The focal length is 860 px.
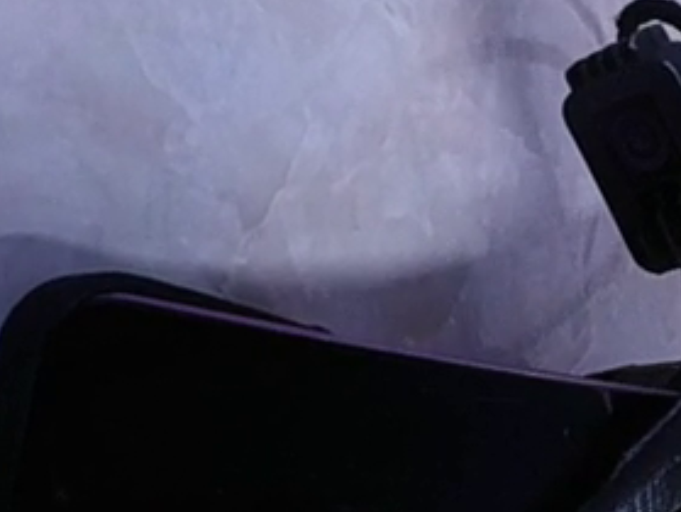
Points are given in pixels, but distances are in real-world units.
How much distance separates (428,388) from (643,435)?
0.176ft

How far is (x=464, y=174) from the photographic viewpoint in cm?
20.4

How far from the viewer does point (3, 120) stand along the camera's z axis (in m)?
0.114

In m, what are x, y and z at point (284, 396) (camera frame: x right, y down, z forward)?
(-0.008, 0.020, 0.123)

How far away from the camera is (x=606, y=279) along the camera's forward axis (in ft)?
0.862

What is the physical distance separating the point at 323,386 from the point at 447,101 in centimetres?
9.7

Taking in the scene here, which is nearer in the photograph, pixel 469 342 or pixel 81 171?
pixel 81 171

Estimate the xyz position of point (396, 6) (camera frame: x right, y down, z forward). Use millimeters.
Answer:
(13, -56, 188)

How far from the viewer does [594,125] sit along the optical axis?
7.48 inches

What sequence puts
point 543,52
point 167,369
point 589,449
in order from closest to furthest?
point 167,369
point 589,449
point 543,52

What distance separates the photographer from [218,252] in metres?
0.143

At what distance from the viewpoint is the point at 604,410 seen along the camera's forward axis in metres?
0.156

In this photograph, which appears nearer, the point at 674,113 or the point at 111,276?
the point at 111,276

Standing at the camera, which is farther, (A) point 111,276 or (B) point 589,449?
(B) point 589,449

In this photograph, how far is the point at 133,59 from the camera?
132mm

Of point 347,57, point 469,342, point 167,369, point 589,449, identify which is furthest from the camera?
point 469,342

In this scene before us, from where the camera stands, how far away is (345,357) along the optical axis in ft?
0.421

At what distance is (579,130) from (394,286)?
0.193 ft

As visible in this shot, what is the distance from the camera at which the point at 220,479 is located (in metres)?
0.118

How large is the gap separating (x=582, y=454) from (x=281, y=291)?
62 mm

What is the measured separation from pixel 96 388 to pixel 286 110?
0.070 metres

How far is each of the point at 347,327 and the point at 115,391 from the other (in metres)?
0.064

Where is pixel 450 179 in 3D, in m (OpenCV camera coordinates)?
(0.026, -0.018, 0.199)
